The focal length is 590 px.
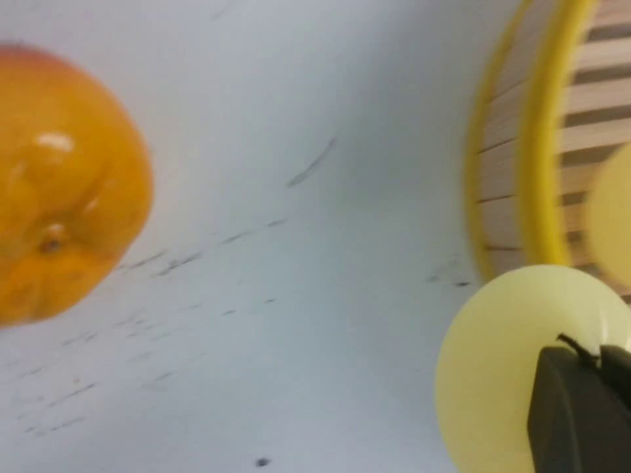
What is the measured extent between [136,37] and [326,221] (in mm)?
99

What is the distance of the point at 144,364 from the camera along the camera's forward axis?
0.764ft

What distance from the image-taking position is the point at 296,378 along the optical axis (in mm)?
238

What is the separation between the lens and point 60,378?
0.23 meters

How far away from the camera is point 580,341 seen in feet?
0.36

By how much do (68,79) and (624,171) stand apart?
17.5 cm

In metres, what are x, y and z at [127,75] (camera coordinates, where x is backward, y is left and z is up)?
(-0.228, 0.070, 0.060)

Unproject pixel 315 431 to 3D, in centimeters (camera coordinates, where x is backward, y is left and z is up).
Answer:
(-23.9, 0.0, -7.9)

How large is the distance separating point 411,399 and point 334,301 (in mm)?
52

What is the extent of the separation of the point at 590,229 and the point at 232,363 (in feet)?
0.46

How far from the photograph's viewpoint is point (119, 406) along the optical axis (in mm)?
232

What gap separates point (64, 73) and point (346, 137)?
0.10 m

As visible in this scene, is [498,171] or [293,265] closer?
[498,171]

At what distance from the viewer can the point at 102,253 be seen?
195 mm

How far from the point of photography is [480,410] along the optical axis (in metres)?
0.12

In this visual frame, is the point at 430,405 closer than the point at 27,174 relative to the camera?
No

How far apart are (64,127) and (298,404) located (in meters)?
0.13

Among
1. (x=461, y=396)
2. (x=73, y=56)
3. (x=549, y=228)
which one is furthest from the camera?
(x=73, y=56)

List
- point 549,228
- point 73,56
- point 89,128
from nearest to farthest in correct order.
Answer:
point 549,228
point 89,128
point 73,56

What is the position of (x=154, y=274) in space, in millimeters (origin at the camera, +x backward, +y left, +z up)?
(-232, 62, -15)

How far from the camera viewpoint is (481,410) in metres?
0.12

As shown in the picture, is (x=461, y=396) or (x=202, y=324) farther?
(x=202, y=324)

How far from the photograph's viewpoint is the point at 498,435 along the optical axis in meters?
0.12
